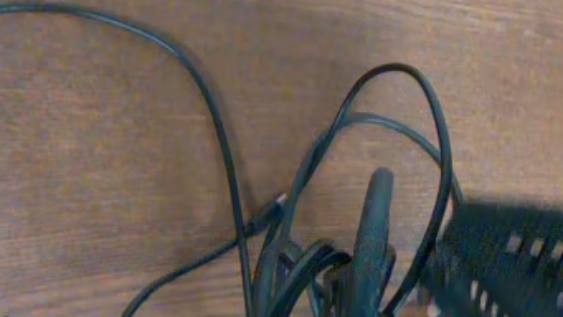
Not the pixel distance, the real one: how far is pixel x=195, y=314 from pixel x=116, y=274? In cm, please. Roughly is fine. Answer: Approximately 4 centimeters.
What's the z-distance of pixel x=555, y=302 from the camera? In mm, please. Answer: 109 millimeters, roughly.
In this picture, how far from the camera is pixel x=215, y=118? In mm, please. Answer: Looks like 254 millimeters.
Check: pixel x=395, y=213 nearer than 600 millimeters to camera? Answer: Yes.
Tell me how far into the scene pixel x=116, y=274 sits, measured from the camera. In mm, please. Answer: It's roughly 230 millimeters from the lens.
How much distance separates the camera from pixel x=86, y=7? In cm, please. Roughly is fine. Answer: Around 25 centimeters.
